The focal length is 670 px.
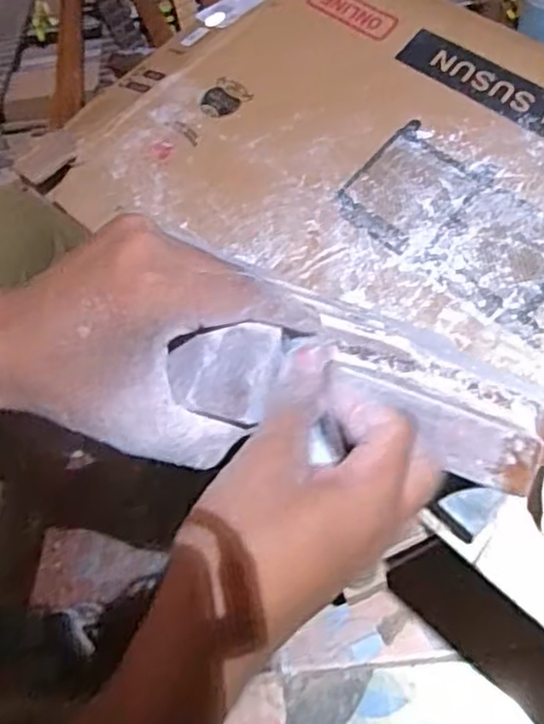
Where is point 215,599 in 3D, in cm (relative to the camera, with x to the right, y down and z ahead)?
(-1.6, 7.7, 27.2)

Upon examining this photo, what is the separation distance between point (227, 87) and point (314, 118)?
124mm

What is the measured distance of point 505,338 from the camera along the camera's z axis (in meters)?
0.626

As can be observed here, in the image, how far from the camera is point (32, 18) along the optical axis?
1350 millimetres

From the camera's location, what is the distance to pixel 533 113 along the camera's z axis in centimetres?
68.4

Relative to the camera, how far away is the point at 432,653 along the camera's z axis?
0.946 meters

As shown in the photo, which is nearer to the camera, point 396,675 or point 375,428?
point 375,428

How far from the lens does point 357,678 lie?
0.957 metres

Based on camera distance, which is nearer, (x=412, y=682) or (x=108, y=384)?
(x=108, y=384)

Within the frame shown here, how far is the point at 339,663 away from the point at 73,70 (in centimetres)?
112.7

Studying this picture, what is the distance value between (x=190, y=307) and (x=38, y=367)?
2.71 inches

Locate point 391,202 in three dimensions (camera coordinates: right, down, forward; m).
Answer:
(0.129, -0.175, 0.698)

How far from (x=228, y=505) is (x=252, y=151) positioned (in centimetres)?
55.6

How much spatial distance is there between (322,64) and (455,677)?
0.774 metres

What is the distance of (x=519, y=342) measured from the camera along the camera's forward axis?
62.3cm

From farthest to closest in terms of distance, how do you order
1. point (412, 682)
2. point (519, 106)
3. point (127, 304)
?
1. point (412, 682)
2. point (519, 106)
3. point (127, 304)

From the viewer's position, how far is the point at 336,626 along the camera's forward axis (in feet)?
3.185

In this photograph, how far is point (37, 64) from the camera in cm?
136.7

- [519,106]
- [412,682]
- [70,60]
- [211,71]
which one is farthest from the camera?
[70,60]

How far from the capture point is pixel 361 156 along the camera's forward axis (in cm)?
72.8

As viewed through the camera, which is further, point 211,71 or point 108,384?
point 211,71

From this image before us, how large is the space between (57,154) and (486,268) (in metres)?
0.525

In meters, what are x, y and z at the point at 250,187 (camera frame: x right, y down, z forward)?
(-0.024, -0.201, 0.741)
